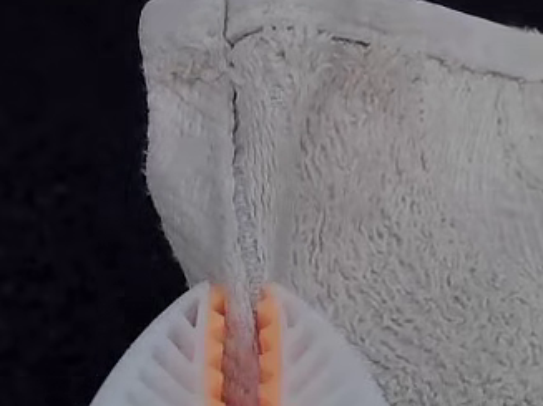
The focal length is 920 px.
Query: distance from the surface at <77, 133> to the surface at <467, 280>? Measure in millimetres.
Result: 100 mm
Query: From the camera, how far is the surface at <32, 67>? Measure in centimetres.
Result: 22 cm
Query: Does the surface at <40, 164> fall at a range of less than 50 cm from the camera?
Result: yes
